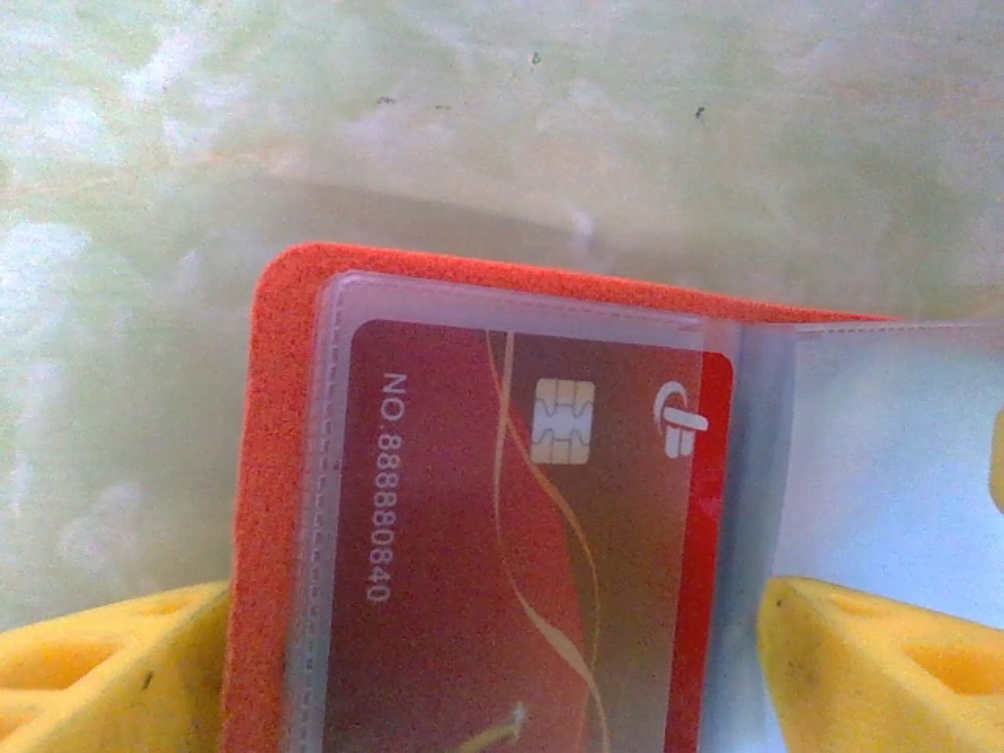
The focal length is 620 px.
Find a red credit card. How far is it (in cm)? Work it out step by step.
Location: (535, 477)
Edge pixels: (338, 534), (715, 563)
Size in pixels = √((715 - 338)² + (563 - 534)²) = 378 px
True size ≈ 5.4 cm
Depth = focal length × true size / size in pixels = 620 × 5.4 / 378 = 8.9 cm
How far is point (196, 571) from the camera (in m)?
0.092
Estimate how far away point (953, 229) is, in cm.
11.0
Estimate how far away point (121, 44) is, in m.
0.087
